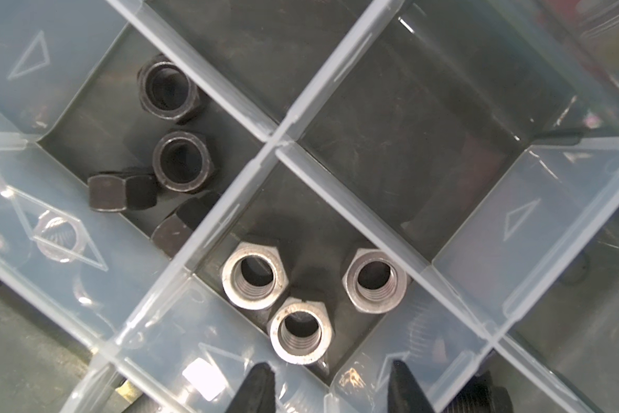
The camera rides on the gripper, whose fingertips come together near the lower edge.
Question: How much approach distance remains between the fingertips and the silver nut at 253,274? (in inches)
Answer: Approximately 2.0 inches.

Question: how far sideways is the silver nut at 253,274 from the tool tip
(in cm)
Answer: Left by 3.0 centimetres.

